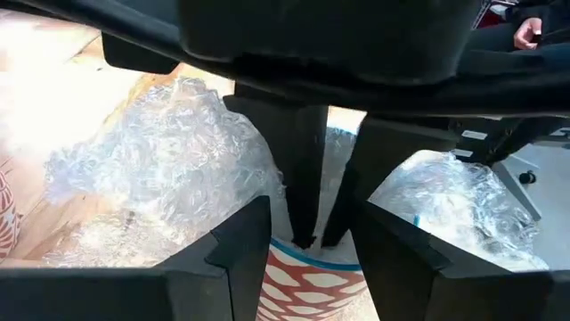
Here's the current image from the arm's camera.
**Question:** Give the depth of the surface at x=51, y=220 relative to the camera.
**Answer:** 18.0 centimetres.

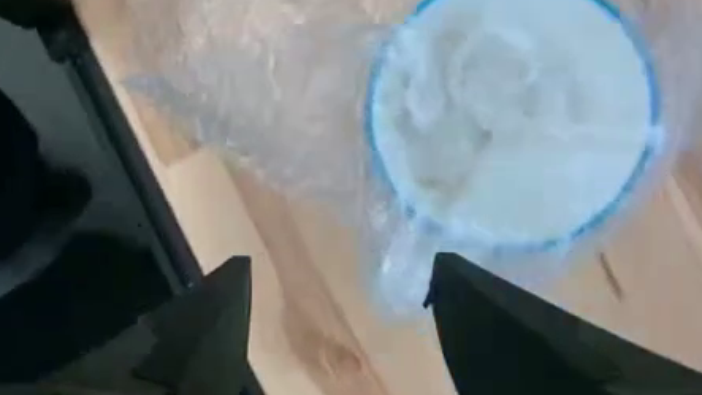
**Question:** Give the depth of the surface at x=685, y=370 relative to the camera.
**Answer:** 6.7 centimetres.

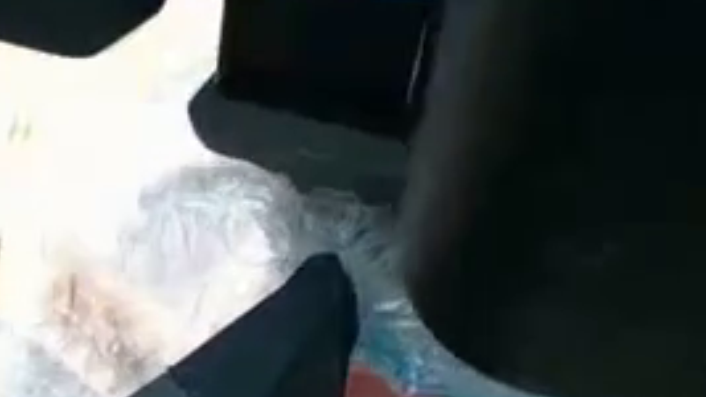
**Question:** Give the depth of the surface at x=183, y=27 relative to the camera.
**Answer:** 29.4 centimetres.

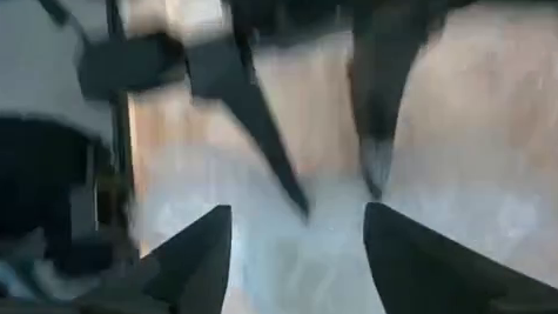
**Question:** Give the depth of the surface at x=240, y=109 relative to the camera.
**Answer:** 18.8 centimetres.

